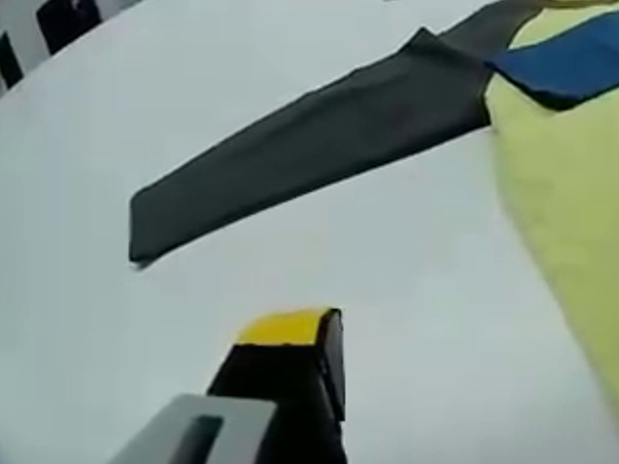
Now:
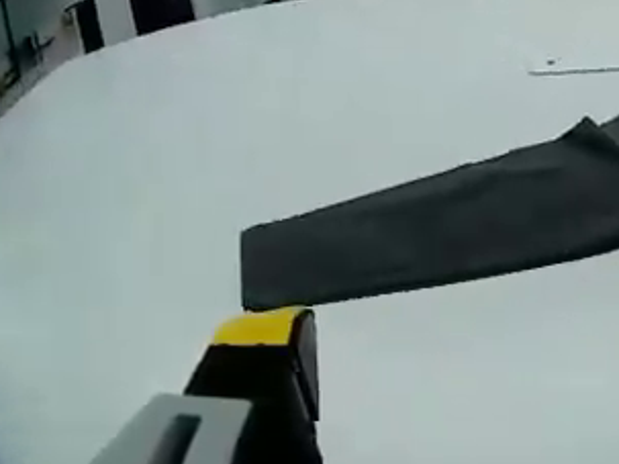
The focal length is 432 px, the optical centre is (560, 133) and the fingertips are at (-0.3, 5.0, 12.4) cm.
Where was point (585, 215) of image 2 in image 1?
[412, 118]
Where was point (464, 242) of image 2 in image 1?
[305, 161]
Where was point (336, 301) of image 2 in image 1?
[203, 235]
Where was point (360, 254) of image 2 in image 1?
[221, 191]
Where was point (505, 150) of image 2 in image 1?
[347, 72]
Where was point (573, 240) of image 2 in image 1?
[396, 142]
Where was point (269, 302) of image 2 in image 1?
[152, 251]
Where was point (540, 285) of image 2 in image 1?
[365, 188]
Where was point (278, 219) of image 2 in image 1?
[160, 179]
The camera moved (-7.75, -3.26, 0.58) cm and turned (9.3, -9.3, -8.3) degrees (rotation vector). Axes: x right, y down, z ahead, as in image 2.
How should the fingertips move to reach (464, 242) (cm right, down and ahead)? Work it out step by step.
Match in image 1: (305, 161)
Lens distortion: too large to triangulate
Estimated depth ~ 28.2 cm
Right of the camera ~ -6.5 cm
Down from the camera ~ 7.4 cm
From the fingertips = (right, down, depth) - fingertips = (-6.5, 7.4, 28.2) - (-0.3, 5.0, 12.4) = (-6.2, 2.4, 15.8) cm
Between the fingers? no
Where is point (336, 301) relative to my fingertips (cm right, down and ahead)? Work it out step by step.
Match in image 1: (203, 235)
Lens distortion: too large to triangulate
Estimated depth ~ 22.9 cm
Right of the camera ~ -14.1 cm
Down from the camera ~ 10.5 cm
From the fingertips = (right, down, depth) - fingertips = (-14.1, 10.5, 22.9) - (-0.3, 5.0, 12.4) = (-13.8, 5.5, 10.5) cm
Between the fingers? no
